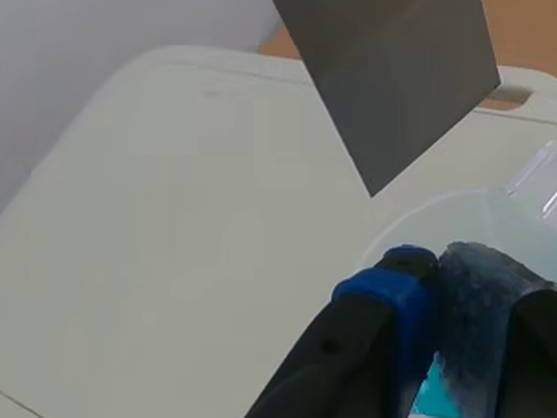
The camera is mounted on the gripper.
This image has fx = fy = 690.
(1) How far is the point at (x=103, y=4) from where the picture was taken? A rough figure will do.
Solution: 0.71 metres
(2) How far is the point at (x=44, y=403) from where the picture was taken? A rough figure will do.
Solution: 0.39 metres
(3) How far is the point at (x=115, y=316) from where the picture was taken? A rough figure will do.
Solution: 0.40 metres
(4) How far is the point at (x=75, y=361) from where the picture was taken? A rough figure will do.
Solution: 0.40 metres
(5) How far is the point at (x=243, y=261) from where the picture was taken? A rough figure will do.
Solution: 0.39 metres
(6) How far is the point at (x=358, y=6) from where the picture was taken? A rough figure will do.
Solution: 0.13 metres
